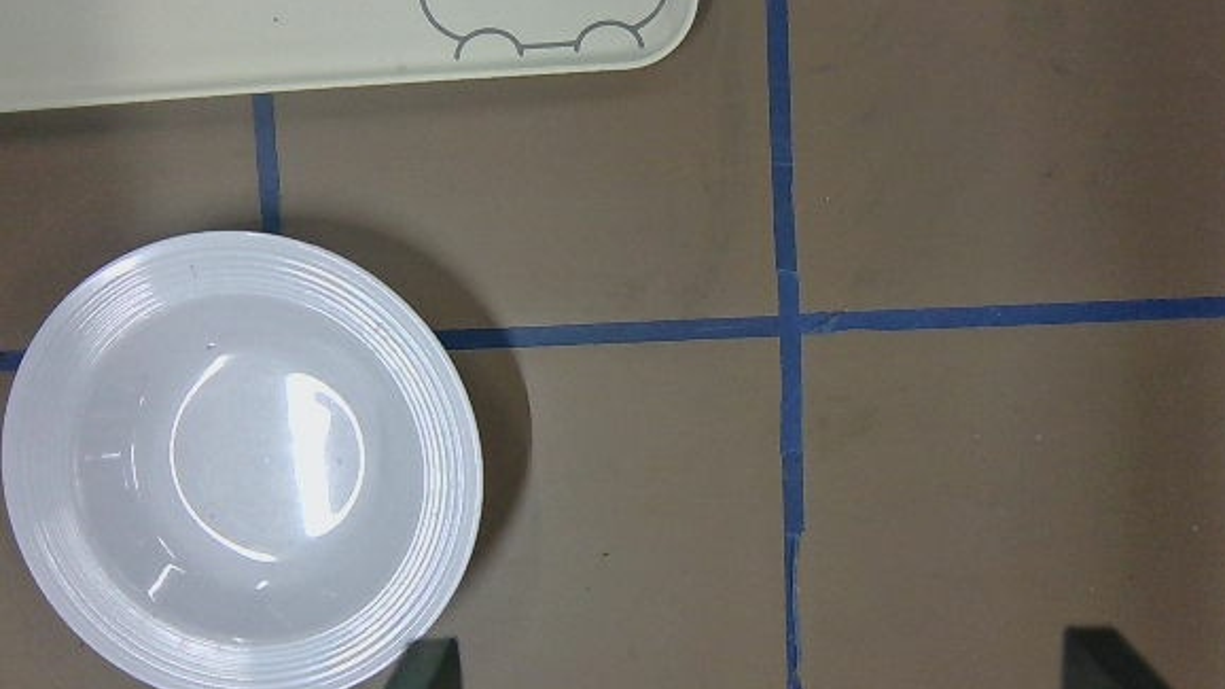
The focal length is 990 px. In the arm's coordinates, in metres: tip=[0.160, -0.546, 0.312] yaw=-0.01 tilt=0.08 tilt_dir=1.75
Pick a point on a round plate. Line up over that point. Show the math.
Round plate: at (242, 448)
Going straight down, the gripper lands at: (720, 397)
Gap right in the picture ≈ -0.232 m
Gap up in the picture ≈ -0.019 m
Picture right, in the arm's axes = (cos(yaw), sin(yaw)) = (cos(-0.01), sin(-0.01)) = (1.000, -0.010)
Picture up, in the arm's axes = (-sin(yaw), cos(yaw)) = (0.010, 1.000)
Move = gap right × picture right + gap up × picture up = -0.232 × (1.000, -0.010) + (-0.019) × (0.010, 1.000) = (-0.232, -0.017) m
New position = tip + move = (0.160, -0.546) + (-0.232, -0.017) = (-0.072, -0.563) m
Length of the move = √((-0.232)² + (-0.017)²) = 0.233 m
Lined up to begin with (within 0.02 m)? 0.233 ≥ 0.02, so no
